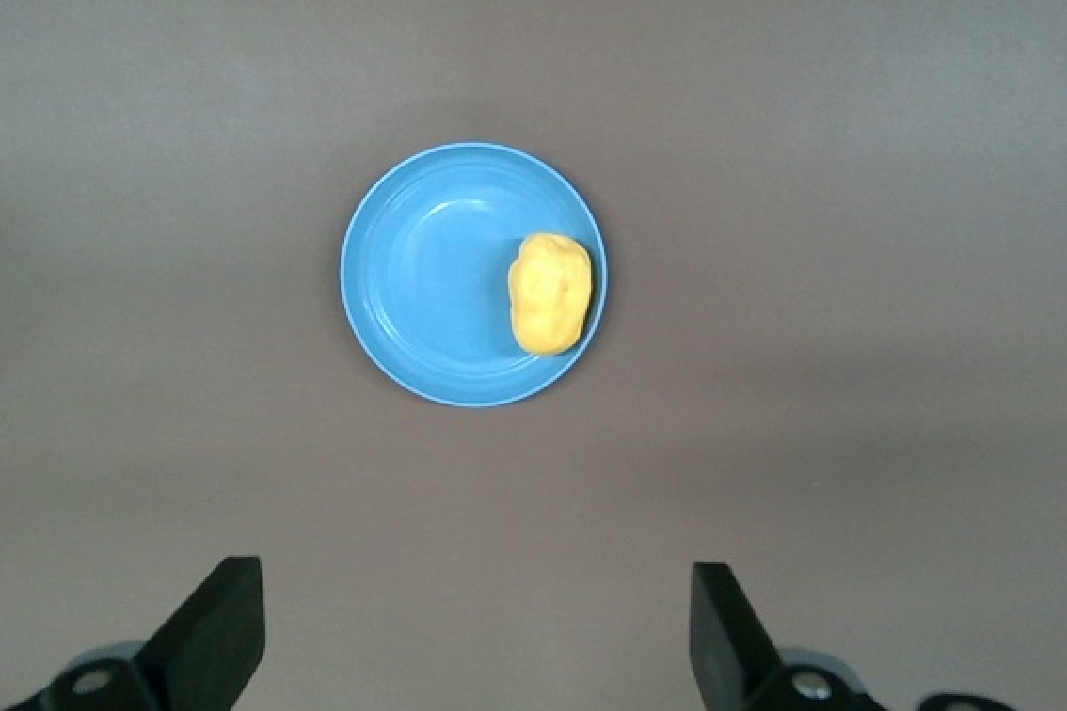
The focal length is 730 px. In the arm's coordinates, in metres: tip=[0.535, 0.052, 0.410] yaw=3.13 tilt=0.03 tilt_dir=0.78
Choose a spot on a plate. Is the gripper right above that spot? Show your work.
Plate: at (437, 234)
Going straight down, the gripper lands at: (521, 327)
Error right in the picture ~ -0.065 m
Error up in the picture ~ 0.066 m
Picture right, in the arm's axes = (cos(yaw), sin(yaw)) = (cos(3.13), sin(3.13)) = (-1.000, 0.012)
Picture up, in the arm's axes = (-sin(yaw), cos(yaw)) = (-0.012, -1.000)
Move = error right * picture right + error up * picture up = -0.065 * (-1.000, 0.012) + 0.066 * (-0.012, -1.000) = (0.064, -0.067) m
New position = tip + move = (0.535, 0.052) + (0.064, -0.067) = (0.599, -0.015) m
Length of the move = sqrt(0.064**2 + (-0.067)**2) = 0.093 m
Lined up (within 0.02 m)? 0.093 >= 0.02, so no
